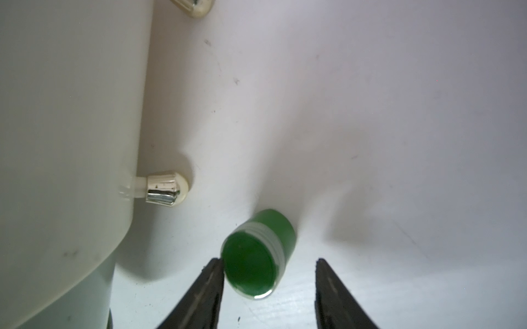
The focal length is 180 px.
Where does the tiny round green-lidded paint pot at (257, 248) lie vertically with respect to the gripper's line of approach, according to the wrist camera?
Up 0.014 meters
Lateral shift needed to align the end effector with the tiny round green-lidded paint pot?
Left 0.005 meters
